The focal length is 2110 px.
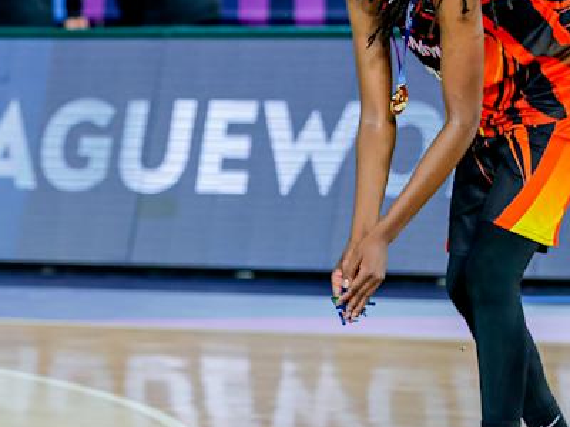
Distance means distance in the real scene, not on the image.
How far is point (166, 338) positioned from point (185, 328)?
1.45ft

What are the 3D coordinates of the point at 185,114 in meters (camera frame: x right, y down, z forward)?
(-0.65, -0.65, 13.95)

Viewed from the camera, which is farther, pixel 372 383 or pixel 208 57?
pixel 208 57

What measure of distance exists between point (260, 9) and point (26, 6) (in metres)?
4.32

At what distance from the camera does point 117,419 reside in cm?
875

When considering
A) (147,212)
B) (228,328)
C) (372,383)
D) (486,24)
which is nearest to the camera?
(486,24)

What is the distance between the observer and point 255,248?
13782mm

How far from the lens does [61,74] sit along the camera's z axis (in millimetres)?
14227

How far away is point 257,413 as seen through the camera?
8969 millimetres

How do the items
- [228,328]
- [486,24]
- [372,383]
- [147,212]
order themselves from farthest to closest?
[147,212] > [228,328] > [372,383] > [486,24]

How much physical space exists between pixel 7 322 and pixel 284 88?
9.11ft

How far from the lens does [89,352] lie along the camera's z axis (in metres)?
10.8

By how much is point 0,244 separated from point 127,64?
1493 mm

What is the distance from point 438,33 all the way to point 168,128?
7.79 meters

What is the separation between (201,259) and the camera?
13902mm

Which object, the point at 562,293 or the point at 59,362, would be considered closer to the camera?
the point at 59,362

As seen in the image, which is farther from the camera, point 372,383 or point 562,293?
point 562,293

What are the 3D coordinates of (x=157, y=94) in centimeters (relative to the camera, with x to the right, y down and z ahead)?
(-85, -79, 1405)

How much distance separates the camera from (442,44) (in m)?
6.01

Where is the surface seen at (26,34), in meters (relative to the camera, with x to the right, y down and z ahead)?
(-1.77, -1.23, 14.40)

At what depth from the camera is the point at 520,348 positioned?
6.42 metres

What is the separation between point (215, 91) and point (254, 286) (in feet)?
4.35

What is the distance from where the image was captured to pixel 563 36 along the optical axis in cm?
641
